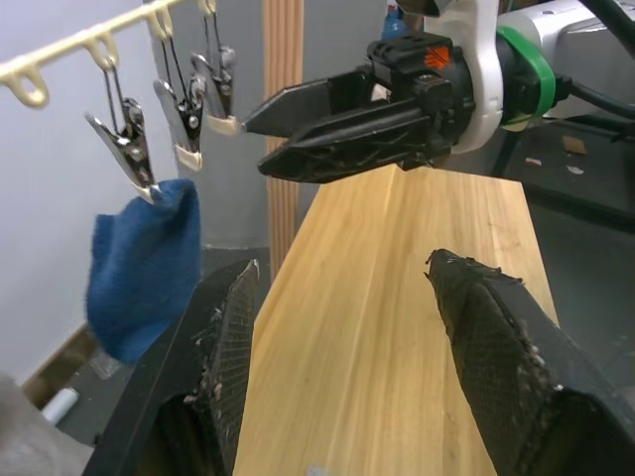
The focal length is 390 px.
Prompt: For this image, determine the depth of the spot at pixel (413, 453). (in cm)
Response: 27.0 centimetres

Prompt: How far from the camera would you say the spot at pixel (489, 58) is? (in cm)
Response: 16.1 centimetres

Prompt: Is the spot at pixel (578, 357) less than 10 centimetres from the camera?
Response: yep

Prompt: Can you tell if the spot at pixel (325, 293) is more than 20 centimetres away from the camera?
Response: yep

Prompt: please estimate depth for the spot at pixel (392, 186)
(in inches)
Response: 21.6 inches

